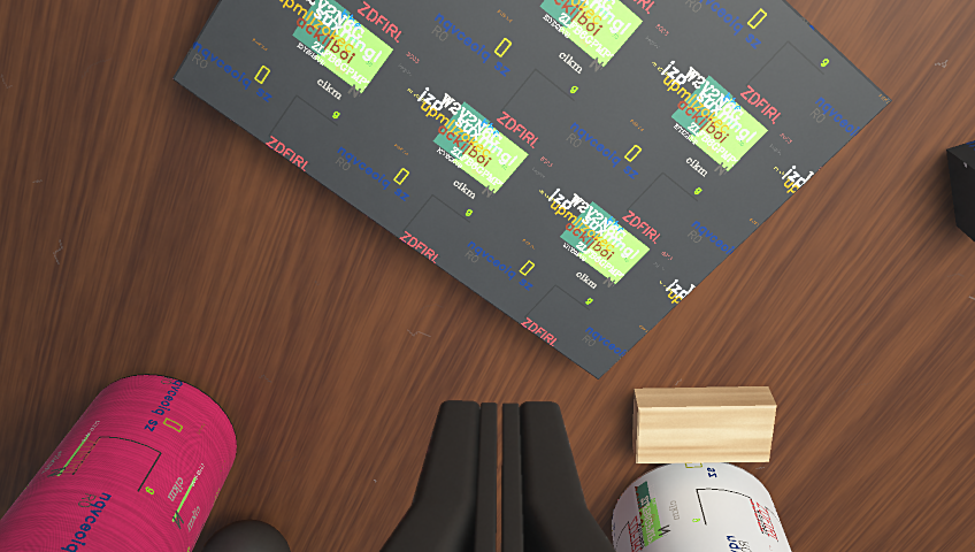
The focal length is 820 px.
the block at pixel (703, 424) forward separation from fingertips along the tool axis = 189 millimetres
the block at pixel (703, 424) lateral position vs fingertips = right: 84 millimetres
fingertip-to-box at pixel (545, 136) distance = 178 millimetres
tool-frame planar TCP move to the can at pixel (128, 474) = left: 136 millimetres, then down: 123 millimetres
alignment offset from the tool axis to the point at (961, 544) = right: 217 millimetres, then down: 205 millimetres
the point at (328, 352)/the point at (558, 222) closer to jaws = the point at (558, 222)
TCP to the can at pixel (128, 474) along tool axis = 146 millimetres
